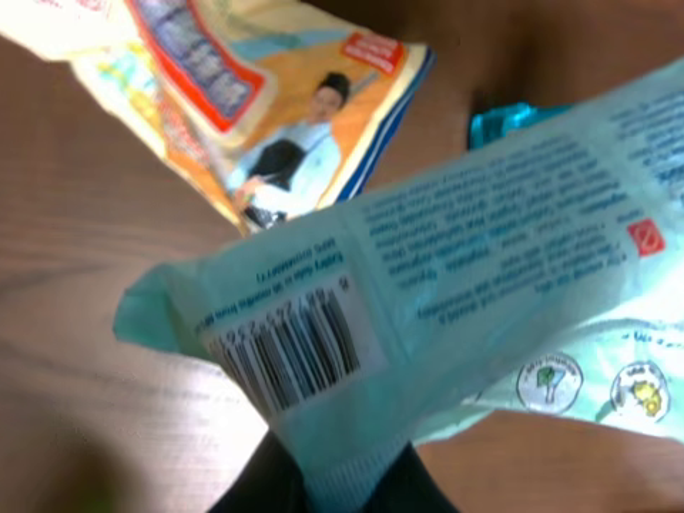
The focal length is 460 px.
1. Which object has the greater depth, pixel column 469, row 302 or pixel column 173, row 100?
Pixel column 173, row 100
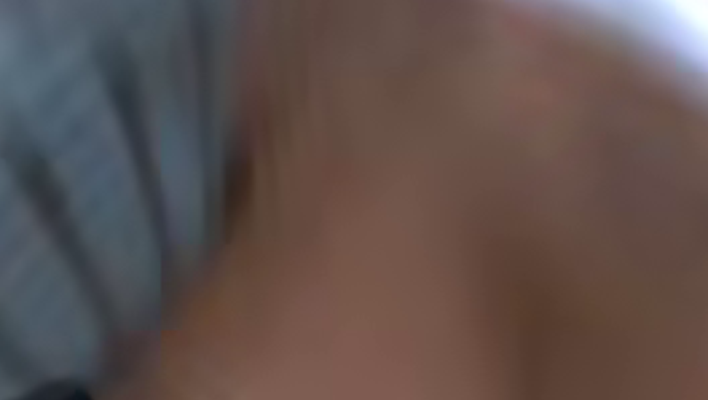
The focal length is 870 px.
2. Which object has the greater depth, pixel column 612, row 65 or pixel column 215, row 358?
Pixel column 612, row 65
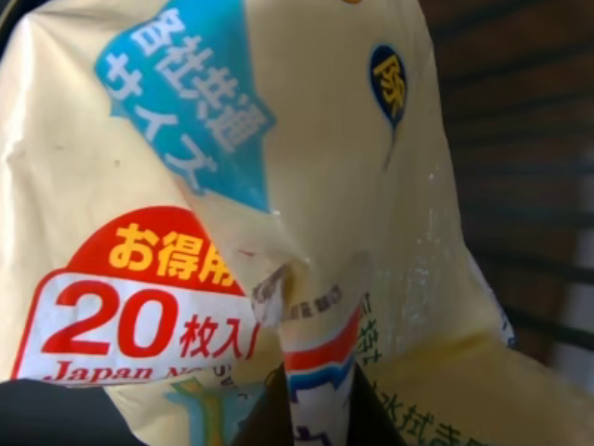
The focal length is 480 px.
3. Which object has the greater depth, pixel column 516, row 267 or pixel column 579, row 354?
Pixel column 516, row 267
